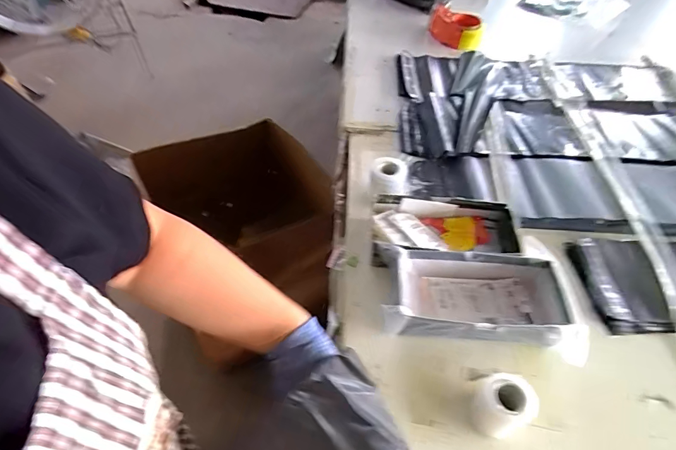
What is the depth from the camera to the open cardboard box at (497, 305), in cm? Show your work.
Edges: (384, 306), (589, 342)
Physical size parallel to the image plane ≈ 28.9 cm
Size in pixels = √((589 - 384)² + (342 - 306)²) = 208 px
Focal length ≈ 400 px
Distance from the camera = focal length · physical size / size in pixels = 400 · 28.9 / 208 = 55.6 cm
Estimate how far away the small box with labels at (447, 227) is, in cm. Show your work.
Edges: (375, 213), (512, 224)
Physical size parallel to the image plane ≈ 21.7 cm
Size in pixels = √((512 - 375)² + (224 - 213)²) = 137 px
Distance from the camera = focal length · physical size / size in pixels = 400 · 21.7 / 137 = 63.4 cm
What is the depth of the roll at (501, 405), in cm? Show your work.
Edges: (470, 405), (539, 405)
Physical size parallel to the image plane ≈ 8.1 cm
Size in pixels = 539 - 470 = 69 px
Distance from the camera = focal length · physical size / size in pixels = 400 · 8.1 / 69 = 47.0 cm
